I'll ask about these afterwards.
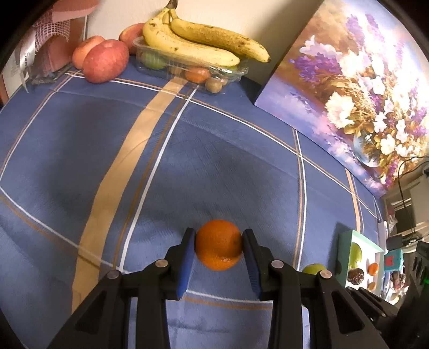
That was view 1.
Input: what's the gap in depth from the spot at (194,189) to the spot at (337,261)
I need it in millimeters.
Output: 42 mm
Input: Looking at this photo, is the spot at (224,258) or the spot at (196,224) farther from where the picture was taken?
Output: the spot at (196,224)
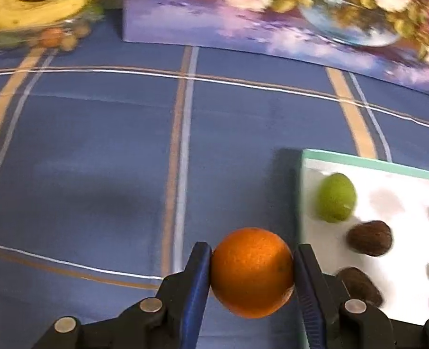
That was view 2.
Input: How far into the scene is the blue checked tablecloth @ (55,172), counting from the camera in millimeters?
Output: 248 mm
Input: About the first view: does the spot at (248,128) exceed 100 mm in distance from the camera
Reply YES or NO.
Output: YES
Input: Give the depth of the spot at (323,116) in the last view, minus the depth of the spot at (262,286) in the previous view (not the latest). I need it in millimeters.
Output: 259 mm
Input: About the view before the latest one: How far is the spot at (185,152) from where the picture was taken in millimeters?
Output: 174 mm
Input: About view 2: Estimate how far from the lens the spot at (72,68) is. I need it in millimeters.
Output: 319 mm
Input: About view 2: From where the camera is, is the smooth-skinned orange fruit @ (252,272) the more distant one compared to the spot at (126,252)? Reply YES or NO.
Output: NO
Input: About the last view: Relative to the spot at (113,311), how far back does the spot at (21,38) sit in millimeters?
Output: 114 mm
